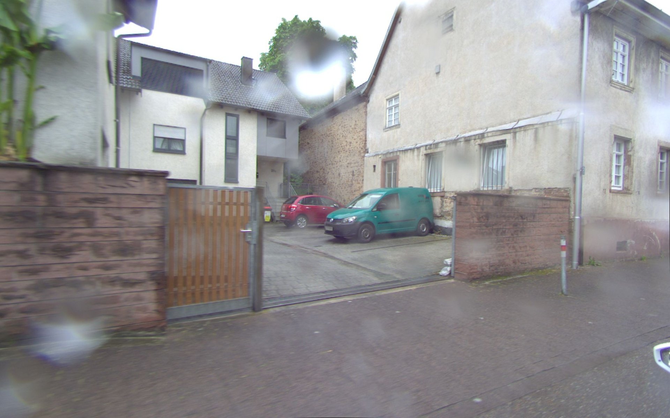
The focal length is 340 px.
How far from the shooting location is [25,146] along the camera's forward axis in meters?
4.03

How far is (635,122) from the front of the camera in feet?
34.7

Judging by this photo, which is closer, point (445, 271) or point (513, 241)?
point (445, 271)

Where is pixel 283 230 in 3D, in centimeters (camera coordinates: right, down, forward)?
(-219, 74, 1387)

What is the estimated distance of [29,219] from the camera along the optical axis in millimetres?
3084

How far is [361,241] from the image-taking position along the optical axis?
11.1 metres

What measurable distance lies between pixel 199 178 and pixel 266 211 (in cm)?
381

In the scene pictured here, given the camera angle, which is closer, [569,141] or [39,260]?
[39,260]

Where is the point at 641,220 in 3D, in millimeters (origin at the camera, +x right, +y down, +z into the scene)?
(9477, 260, 10725)

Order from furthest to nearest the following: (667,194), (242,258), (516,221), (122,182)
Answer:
(122,182)
(667,194)
(516,221)
(242,258)

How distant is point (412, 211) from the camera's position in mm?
12402

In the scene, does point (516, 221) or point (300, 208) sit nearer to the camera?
point (516, 221)

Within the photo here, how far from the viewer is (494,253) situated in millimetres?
7155

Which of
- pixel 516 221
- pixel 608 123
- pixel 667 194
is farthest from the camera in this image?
pixel 667 194

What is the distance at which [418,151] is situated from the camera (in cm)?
1406

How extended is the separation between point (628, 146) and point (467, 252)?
25.2 ft

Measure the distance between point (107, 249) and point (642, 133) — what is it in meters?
14.1

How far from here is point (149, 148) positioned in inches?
657

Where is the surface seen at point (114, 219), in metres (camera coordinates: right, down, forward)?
(-2.21, 0.08, 3.41)

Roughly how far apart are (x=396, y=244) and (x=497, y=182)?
3.86 m

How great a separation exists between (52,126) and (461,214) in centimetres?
655

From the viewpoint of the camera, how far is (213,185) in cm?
1758

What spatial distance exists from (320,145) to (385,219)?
40.1ft
